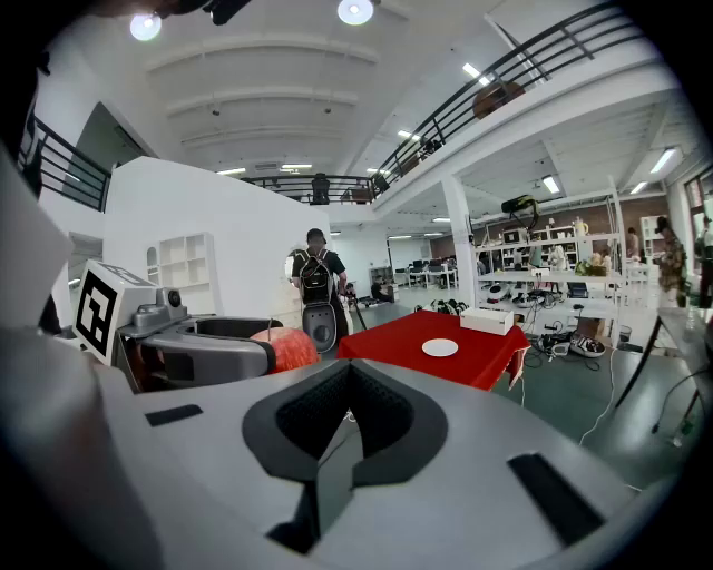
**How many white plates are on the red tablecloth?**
There is one white plate.

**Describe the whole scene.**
A wide-angle camera looks over grey gripper parts into a bright, high-ceilinged workshop with an upper level behind black railings. A table with a red cloth holds a white plate and a white box, and a person wearing a backpack stands beyond it. Shelves crowded with equipment stand on the right, and a white shelving unit is against the wall on the left.

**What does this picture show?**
It shows a fisheye view from a gripper camera in a large white workshop, with a table under a red cloth and a person standing with their back to the camera.

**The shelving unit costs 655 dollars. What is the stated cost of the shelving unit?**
655 dollars

**Please report the distance between the lens and the surface at [362, 160]. Tell me briefly.**
Roughly 6.29 m from the viewpoint.

**How far does the camera sit from the plate seen at [440, 346]? Tell me briefly.**
Maybe 0.67 m.

**From this vantage point, how far off is the surface at [343, 252]? Tell me briefly.**
Roughly 5.30 m.

